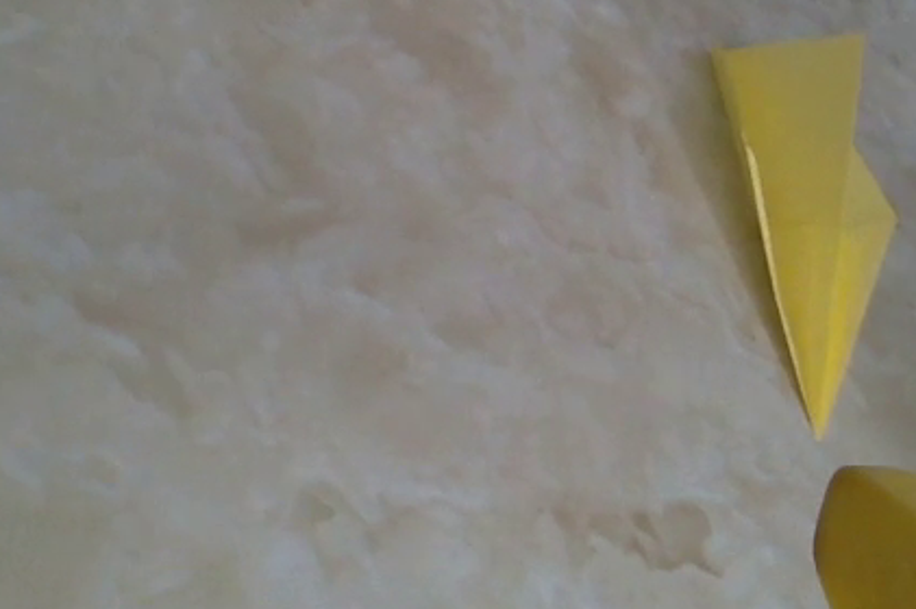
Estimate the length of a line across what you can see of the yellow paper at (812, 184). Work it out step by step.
Real size ≈ 16.1 cm
Opposite edges: (787, 44), (846, 363)
Size in the image = √((846 - 787)² + (363 - 44)²) = 324 px
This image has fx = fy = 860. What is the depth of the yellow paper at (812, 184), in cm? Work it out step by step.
Distance from the camera = focal length × real size / size in the image = 860 × 16.1 / 324 = 42.7 cm
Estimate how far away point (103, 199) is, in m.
0.28
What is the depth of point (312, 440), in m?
0.28
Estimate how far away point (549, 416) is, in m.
0.33
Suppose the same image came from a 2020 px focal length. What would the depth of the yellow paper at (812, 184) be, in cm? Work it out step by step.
Distance from the camera = focal length × real size / size in the image = 2020 × 16.1 / 324 = 100.4 cm
